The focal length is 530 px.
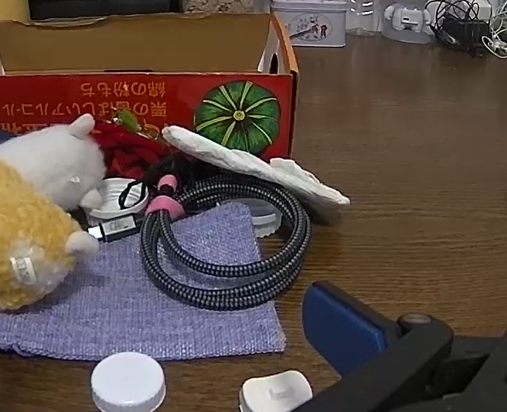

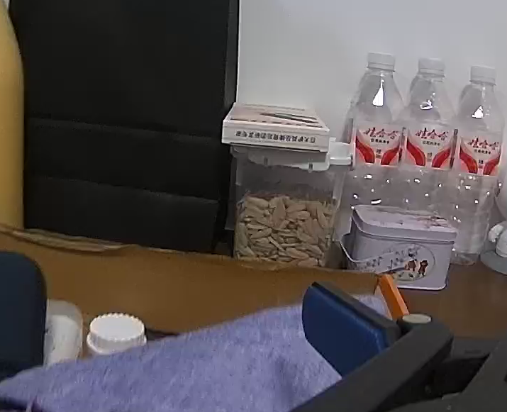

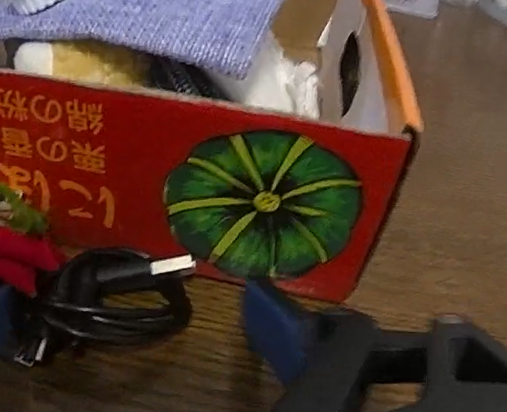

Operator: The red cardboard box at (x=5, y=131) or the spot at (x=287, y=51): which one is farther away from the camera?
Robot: The spot at (x=287, y=51)
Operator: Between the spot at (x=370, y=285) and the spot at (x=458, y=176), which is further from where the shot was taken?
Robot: The spot at (x=458, y=176)
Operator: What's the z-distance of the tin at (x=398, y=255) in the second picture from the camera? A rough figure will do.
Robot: 0.50 m
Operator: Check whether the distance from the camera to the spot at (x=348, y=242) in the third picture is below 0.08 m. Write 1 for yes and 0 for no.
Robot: 0
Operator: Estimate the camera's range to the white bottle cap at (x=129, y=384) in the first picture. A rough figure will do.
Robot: 0.19 m
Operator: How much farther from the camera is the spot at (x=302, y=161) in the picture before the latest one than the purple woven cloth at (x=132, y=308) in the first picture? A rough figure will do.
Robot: 0.24 m
